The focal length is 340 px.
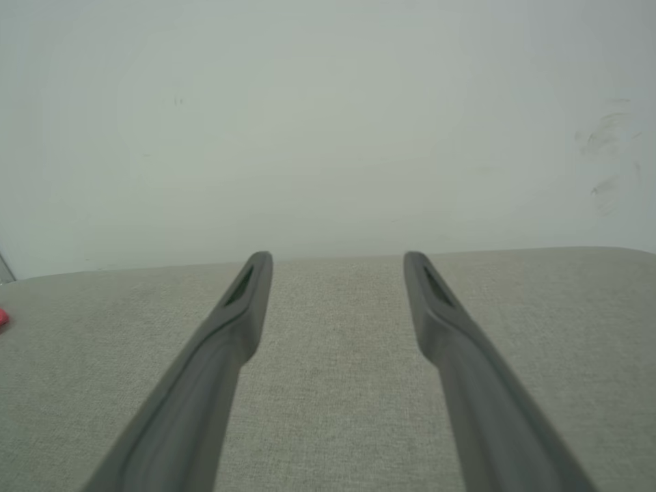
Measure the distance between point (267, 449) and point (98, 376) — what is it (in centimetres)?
20.0

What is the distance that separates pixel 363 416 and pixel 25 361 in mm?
372

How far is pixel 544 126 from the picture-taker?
21.12 inches

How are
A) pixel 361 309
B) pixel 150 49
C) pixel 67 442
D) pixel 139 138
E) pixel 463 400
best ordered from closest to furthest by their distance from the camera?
1. pixel 463 400
2. pixel 67 442
3. pixel 361 309
4. pixel 150 49
5. pixel 139 138

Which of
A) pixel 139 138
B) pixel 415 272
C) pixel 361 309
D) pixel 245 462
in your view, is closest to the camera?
pixel 415 272

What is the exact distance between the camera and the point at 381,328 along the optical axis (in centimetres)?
32.9

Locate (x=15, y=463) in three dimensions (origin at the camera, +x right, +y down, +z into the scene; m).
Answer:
(-0.242, 0.169, 0.248)

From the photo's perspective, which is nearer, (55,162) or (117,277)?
(117,277)

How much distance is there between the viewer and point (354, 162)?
618 millimetres

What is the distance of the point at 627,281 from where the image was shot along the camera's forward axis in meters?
0.35

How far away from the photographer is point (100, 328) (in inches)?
15.59

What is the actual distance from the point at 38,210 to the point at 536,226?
43.50 inches

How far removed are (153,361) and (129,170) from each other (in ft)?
1.73

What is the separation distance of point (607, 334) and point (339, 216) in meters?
0.47

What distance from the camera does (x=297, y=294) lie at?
1.332 feet

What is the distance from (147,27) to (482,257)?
675mm

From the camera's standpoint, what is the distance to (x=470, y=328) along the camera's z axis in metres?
0.07

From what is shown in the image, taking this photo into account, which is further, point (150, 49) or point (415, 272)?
point (150, 49)

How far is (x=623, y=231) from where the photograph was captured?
1.921 feet

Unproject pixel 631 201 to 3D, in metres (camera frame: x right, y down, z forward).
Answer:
(0.537, -0.078, 0.562)

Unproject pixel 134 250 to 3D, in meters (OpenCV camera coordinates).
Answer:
(-0.460, 0.010, 0.797)

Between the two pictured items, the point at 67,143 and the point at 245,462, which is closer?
the point at 245,462

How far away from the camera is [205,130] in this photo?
640 millimetres
